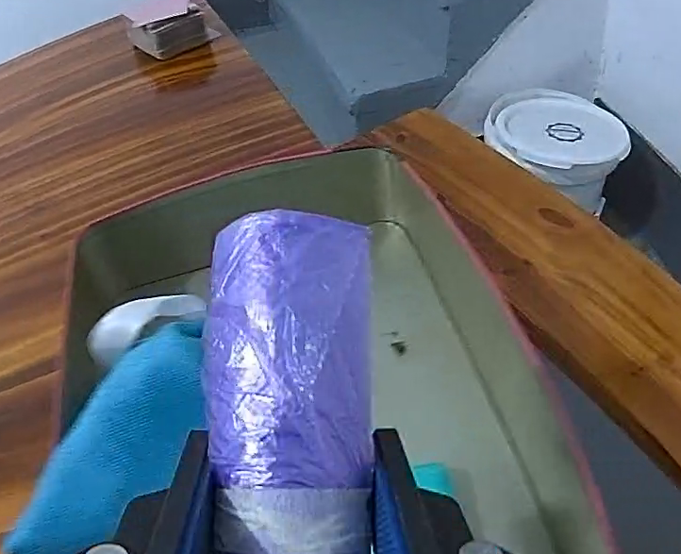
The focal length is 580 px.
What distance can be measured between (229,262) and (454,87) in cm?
121.8

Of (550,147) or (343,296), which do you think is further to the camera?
(550,147)

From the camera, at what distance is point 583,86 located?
1300 mm

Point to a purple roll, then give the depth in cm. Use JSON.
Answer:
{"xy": [286, 374], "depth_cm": 10.2}

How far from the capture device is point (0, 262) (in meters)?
0.365

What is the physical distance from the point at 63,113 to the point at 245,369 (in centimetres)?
51.1

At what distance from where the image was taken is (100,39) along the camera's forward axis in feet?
2.112

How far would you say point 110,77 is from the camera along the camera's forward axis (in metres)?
0.551

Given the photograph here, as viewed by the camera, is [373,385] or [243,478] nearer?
[243,478]

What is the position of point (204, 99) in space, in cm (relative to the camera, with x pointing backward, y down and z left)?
(-48.1, -15.6, 11.7)

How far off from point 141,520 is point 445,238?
0.204 meters

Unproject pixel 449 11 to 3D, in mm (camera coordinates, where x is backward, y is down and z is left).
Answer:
(-1094, -544, -232)

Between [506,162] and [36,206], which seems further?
[506,162]

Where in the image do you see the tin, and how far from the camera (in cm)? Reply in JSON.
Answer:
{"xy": [449, 332], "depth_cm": 28.0}

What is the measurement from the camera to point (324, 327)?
0.353 feet

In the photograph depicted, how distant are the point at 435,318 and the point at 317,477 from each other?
19.7cm

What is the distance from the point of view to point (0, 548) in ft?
0.721

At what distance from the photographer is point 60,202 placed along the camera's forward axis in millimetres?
405

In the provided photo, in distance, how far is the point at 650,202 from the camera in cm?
121.9
